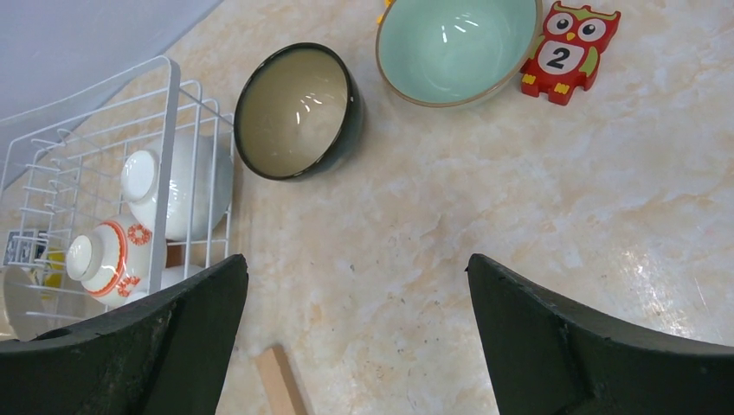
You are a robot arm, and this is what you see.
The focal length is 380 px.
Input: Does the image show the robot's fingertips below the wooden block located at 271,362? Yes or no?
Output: no
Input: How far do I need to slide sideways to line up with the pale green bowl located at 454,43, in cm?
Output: right 7.6 cm
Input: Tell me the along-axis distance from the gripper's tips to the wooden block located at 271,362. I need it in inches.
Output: 1.4 in
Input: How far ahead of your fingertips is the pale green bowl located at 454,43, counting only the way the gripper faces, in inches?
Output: 8.7 in
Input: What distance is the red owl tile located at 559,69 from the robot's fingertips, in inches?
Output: 9.1 in
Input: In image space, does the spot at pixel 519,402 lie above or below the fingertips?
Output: below
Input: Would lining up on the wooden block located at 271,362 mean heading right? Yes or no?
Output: no
